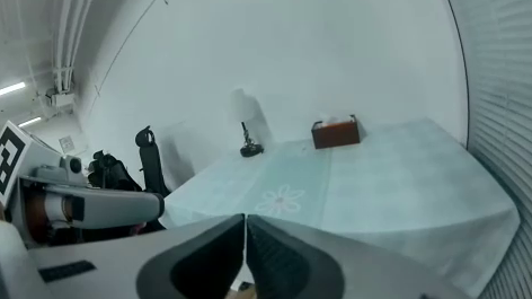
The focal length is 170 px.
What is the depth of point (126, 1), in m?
1.325
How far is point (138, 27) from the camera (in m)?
1.333
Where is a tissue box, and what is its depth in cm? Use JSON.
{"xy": [336, 133], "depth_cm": 68.1}
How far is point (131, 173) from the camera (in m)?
2.497
